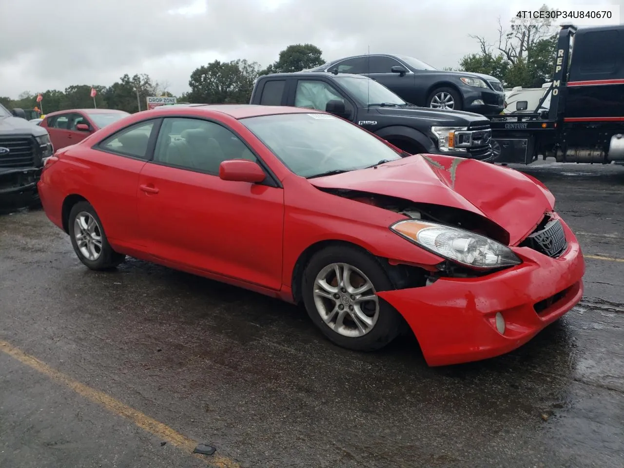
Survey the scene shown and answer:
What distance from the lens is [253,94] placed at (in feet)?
28.7

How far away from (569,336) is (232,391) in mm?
2152

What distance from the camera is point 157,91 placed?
62.2m

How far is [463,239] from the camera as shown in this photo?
3.12 m

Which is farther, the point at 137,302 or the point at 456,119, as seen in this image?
the point at 456,119

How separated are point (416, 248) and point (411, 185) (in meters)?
0.50

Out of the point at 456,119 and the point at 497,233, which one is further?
the point at 456,119

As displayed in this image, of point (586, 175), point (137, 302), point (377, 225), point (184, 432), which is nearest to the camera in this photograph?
point (184, 432)

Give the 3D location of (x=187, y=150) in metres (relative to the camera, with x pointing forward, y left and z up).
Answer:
(4.39, 0.97, 0.65)

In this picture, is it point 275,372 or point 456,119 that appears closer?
point 275,372

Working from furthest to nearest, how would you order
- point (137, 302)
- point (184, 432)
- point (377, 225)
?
point (137, 302) > point (377, 225) > point (184, 432)

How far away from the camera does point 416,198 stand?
10.7 feet

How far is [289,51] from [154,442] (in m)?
58.4

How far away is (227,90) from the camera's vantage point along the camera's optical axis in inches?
2413

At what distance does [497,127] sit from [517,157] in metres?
0.68

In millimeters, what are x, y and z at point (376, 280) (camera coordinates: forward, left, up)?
(3229, -369, -266)

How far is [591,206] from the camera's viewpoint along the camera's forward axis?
7758mm

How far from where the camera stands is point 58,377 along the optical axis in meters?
3.32

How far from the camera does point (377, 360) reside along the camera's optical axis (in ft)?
11.0

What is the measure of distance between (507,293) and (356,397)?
0.96 m

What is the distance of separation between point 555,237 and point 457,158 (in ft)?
3.37

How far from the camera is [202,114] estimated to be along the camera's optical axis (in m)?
4.41

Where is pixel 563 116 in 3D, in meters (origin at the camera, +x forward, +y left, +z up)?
(10.08, -4.49, 2.09)
